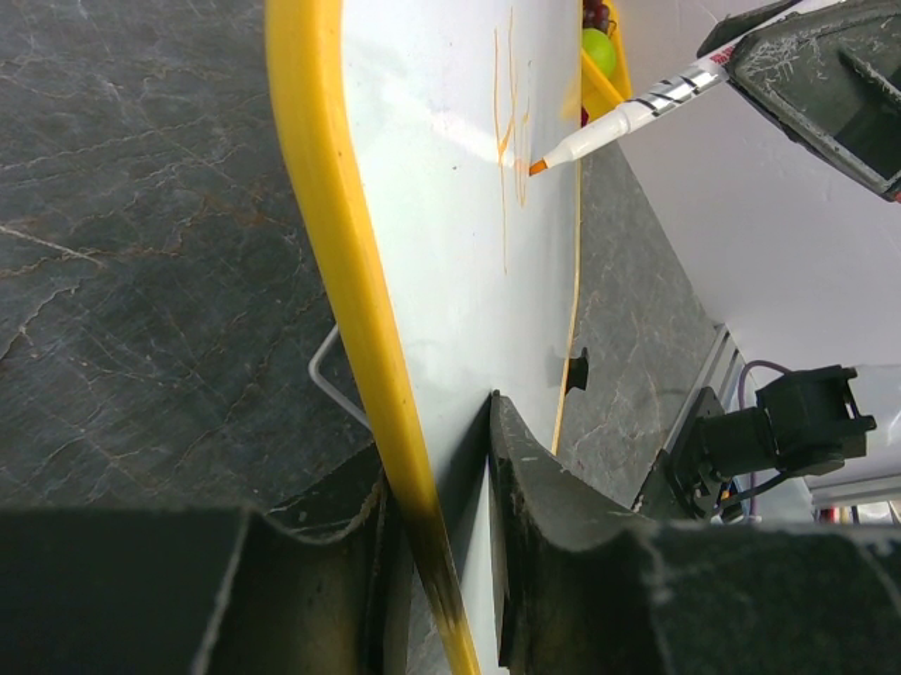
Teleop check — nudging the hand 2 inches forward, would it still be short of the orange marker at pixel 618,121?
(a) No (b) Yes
(b)
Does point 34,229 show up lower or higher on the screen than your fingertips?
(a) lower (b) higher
(b)
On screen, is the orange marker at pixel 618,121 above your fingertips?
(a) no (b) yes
(b)
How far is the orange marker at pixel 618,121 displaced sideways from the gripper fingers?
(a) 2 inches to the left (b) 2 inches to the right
(b)
